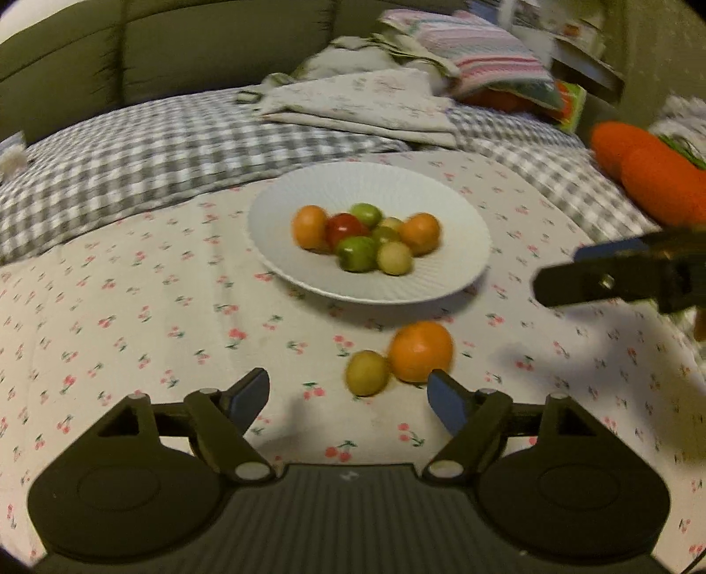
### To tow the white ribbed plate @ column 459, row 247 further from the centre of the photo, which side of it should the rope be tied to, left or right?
right

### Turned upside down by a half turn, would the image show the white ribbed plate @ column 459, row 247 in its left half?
yes

